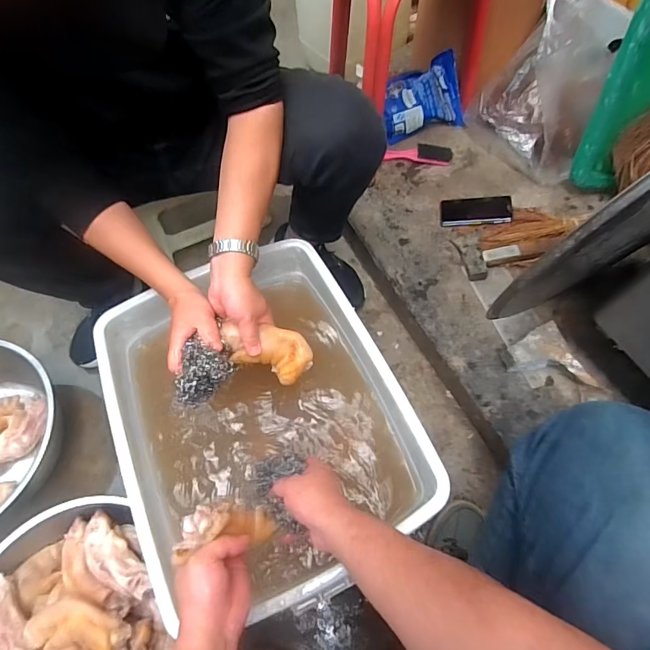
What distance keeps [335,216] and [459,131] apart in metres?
0.537

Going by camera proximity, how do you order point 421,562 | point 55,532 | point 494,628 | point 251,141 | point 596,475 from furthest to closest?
point 55,532 > point 251,141 > point 596,475 > point 421,562 > point 494,628

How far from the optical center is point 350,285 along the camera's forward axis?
100.2cm

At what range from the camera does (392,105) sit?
1.085 m

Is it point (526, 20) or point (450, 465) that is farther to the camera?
point (526, 20)

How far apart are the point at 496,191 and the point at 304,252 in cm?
58.1

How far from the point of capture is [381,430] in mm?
696

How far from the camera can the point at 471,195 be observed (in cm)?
106.1

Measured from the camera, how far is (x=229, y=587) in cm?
43.8

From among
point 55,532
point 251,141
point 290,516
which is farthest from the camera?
point 55,532

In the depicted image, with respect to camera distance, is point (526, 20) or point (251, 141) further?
point (526, 20)

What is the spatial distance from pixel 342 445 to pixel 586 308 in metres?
0.561

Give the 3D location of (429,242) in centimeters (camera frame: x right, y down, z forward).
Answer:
(24.2, -19.0, 99.9)

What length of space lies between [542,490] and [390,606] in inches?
8.34

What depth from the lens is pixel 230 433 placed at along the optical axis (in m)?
0.707

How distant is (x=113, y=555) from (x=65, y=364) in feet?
1.595

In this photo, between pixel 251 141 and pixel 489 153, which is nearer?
pixel 251 141

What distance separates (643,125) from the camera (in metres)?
0.888

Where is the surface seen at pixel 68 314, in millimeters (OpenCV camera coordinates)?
(-619, -27, 1045)

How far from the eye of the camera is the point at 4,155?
0.590 meters

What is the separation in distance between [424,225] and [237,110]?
1.857 ft

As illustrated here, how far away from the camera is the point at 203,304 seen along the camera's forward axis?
2.048 ft

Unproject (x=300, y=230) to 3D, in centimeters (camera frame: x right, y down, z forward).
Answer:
(-5.1, -19.5, 89.3)
